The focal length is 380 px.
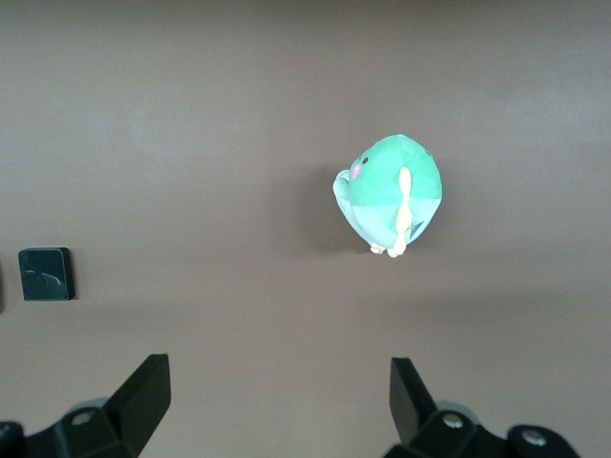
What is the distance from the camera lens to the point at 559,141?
1.817 ft

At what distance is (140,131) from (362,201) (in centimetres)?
36.9

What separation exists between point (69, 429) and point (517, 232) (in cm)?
61.4

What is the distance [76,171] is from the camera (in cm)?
58.1

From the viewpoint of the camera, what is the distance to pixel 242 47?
1.803 feet

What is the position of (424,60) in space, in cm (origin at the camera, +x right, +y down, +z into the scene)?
(17.3, -24.6, 54.4)

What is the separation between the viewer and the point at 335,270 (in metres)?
0.59

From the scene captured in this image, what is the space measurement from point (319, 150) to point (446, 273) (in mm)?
274

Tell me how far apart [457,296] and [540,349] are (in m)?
0.17

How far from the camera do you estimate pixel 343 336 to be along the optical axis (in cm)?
60.4

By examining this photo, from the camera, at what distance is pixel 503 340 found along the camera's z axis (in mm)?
596

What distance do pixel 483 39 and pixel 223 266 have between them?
514 mm

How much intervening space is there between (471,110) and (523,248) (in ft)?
0.75

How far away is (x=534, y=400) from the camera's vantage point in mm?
608

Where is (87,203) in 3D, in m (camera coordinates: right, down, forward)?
(-0.341, -0.040, 0.587)

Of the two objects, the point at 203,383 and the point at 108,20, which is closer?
the point at 108,20

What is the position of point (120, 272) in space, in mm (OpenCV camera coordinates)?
(-295, 69, 601)

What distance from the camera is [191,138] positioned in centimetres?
56.9

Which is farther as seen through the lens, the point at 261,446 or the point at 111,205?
the point at 261,446

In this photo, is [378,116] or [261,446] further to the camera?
[261,446]

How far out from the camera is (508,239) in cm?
57.5
